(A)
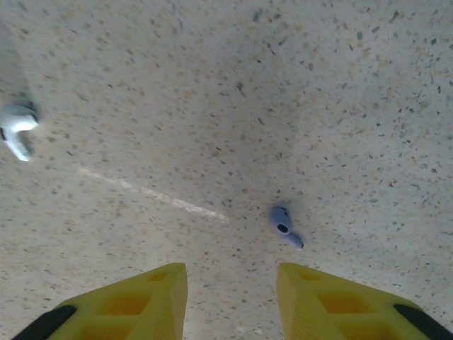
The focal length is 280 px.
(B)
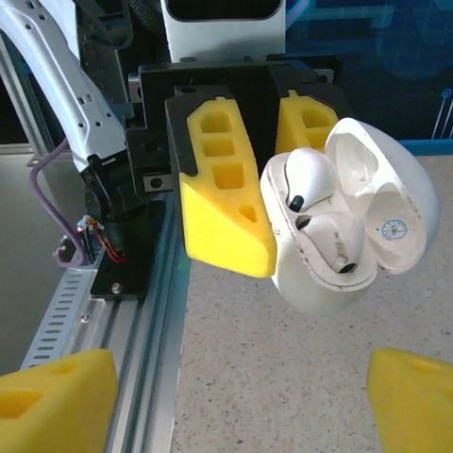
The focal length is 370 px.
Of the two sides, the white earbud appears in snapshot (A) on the left.
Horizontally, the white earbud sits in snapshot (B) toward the right.
